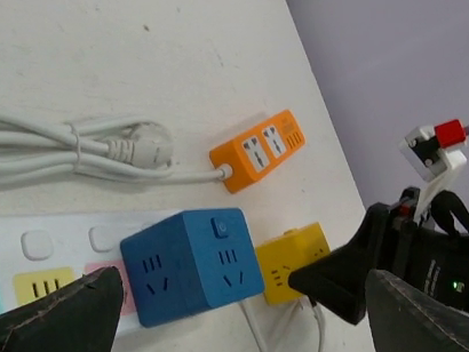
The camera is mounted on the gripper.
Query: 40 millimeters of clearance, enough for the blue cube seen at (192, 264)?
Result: no
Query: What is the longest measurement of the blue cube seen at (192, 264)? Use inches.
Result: 3.2
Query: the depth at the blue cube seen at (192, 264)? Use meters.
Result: 0.252
